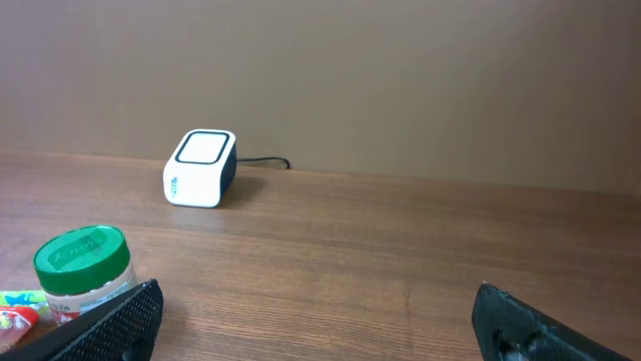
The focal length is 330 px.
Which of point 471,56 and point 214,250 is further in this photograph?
point 471,56

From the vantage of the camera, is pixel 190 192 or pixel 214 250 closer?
pixel 214 250

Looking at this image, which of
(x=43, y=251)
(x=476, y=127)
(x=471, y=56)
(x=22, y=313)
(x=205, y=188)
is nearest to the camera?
(x=43, y=251)

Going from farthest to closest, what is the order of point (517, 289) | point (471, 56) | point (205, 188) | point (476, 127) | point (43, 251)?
point (476, 127) → point (471, 56) → point (205, 188) → point (517, 289) → point (43, 251)

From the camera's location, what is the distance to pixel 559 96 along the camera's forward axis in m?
0.538

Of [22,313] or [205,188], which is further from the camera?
[205,188]

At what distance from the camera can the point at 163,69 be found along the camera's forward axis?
0.588m

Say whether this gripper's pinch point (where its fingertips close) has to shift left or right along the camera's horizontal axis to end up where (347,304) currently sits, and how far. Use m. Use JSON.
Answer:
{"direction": "right", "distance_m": 0.031}

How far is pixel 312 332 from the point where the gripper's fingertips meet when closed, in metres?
0.235

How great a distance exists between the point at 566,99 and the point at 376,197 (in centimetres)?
35.7

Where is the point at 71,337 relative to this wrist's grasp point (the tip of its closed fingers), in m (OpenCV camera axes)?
(-0.047, -0.004, -0.033)

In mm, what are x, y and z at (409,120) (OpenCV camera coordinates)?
(164, -105, 582)

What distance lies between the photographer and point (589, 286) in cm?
37.4

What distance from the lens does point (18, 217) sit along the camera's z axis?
1.511ft

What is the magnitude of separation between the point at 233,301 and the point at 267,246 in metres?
0.097

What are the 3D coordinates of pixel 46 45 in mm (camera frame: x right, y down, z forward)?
(-496, -245, 590)

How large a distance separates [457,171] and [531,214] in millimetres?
143

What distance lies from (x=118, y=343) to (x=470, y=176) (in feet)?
2.096

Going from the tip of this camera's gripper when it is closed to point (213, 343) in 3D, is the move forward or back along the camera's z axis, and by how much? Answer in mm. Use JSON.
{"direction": "forward", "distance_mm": 194}

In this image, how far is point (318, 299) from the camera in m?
0.341

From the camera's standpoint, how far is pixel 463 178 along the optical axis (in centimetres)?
61.9

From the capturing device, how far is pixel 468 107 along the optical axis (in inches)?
22.12

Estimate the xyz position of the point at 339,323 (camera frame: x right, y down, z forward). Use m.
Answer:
(0.021, 0.139, 0.314)

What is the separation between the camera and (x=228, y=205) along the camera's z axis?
1.669ft

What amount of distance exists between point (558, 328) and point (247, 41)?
1.898 feet

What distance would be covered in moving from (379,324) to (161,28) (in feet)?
1.877

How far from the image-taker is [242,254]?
1.322 ft
